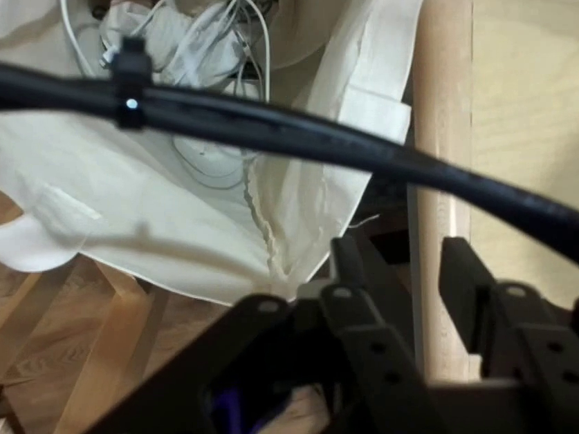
- Can you see whether the bag at (x=176, y=226) or the spot at pixel (x=29, y=380) is farther from the camera?
- The spot at pixel (x=29, y=380) is further away.
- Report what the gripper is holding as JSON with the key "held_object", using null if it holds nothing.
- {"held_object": null}
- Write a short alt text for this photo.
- A wrist-camera view past a black cable and dark gripper parts, looking down at an open cream fabric bag with white cords inside.
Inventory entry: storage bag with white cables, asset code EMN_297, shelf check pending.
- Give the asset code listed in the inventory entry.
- EMN_297
- Between the bag at (x=176, y=226) and the spot at pixel (x=29, y=380), how far is it, in cm?
- They're about 145.6 cm apart.
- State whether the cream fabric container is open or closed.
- Open
